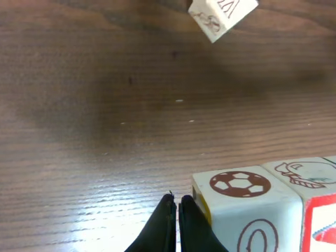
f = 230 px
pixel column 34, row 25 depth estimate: 15.2 cm
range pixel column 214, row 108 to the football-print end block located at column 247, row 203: 10.8 cm
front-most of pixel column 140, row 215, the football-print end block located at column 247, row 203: the football-print end block located at column 247, row 203
